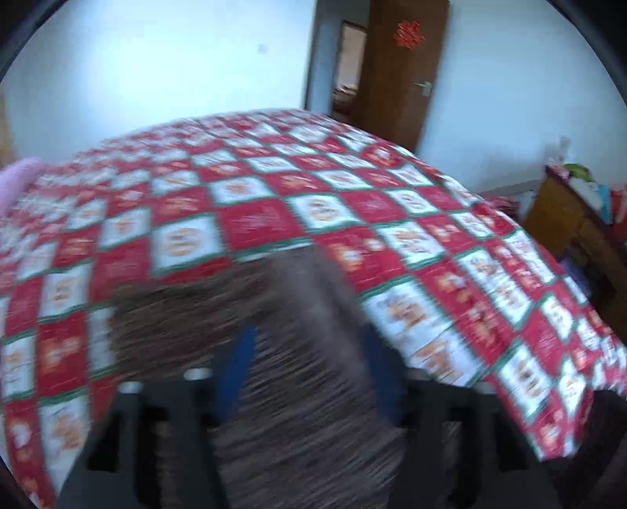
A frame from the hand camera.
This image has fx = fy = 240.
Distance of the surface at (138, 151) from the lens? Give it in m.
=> 0.525m
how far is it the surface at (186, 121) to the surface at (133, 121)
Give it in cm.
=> 97.6cm
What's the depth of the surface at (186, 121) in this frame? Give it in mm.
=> 806mm
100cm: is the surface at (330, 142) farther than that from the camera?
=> no
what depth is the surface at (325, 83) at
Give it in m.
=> 3.115m
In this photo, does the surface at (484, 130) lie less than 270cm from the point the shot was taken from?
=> yes
